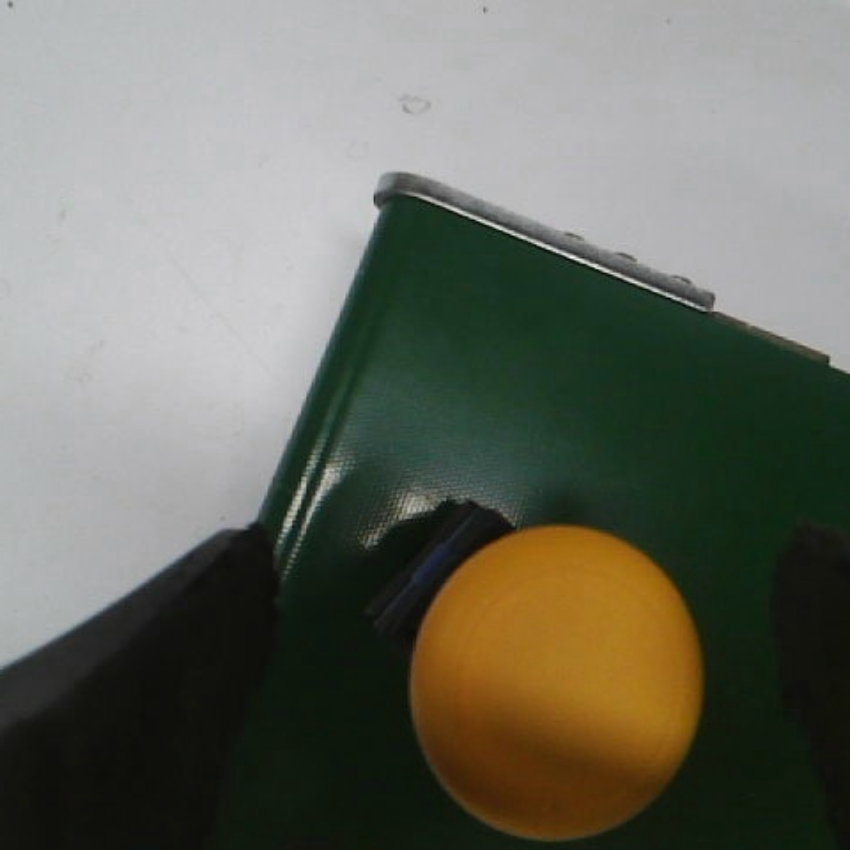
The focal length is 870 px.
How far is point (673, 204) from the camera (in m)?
0.281
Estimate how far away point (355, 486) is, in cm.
18.1
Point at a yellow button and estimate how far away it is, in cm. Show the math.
Pixel: (555, 680)
Opposite edges: (439, 781), (647, 555)
Apparent size = √((647 - 439)² + (781 - 555)²) = 307 px
True size ≈ 4.2 cm
Depth = focal length · true size / apparent size = 870 · 4.2 / 307 = 11.9 cm
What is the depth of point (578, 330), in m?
0.195
